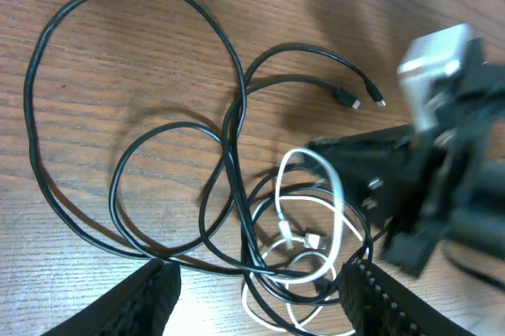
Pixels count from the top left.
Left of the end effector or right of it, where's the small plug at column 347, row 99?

right

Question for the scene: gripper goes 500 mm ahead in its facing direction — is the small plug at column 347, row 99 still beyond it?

no

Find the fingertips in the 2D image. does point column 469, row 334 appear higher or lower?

lower

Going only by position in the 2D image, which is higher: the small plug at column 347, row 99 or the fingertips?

the small plug at column 347, row 99

